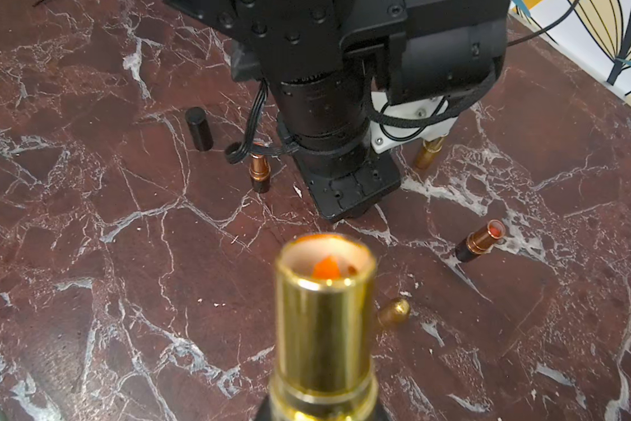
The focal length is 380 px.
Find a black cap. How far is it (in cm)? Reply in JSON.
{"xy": [194, 116], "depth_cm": 37.0}
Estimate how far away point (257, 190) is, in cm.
39.0
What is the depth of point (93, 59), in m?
0.445
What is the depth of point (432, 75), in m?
0.200
